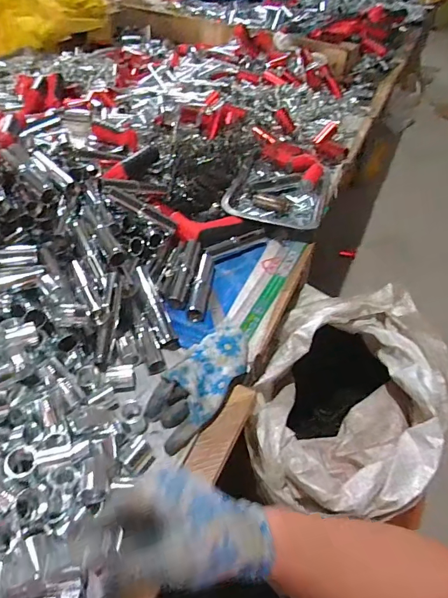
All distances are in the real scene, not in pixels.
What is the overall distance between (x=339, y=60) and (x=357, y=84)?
0.304ft

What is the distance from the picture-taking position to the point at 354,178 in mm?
1779

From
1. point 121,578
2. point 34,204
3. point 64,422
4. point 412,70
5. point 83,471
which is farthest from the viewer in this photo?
point 412,70

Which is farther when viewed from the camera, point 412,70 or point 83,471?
point 412,70

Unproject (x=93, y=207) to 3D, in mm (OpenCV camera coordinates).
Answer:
(-215, -150, 656)

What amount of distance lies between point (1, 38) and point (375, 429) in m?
1.67

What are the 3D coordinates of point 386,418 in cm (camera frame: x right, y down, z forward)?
(24.8, 18.2, 64.4)

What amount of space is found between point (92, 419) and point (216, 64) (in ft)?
3.30

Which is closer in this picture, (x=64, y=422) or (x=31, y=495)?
(x=31, y=495)

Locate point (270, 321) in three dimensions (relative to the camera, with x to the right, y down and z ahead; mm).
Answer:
(68, 34, 620)

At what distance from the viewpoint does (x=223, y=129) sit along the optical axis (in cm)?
87.8

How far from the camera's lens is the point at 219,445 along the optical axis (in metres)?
0.49

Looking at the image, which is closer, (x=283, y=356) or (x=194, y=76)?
(x=283, y=356)

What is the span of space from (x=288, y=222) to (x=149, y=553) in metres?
0.60

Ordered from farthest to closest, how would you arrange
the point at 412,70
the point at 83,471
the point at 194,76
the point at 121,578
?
the point at 412,70
the point at 194,76
the point at 83,471
the point at 121,578

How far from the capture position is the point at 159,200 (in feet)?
2.45

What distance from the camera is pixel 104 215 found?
65.3 cm

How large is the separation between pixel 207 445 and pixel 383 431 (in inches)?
11.52

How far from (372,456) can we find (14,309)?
52.3 cm

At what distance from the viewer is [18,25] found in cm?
126.8

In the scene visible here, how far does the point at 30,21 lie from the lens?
125.3 cm

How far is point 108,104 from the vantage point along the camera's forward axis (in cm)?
107.8

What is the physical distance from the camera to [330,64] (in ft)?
4.20
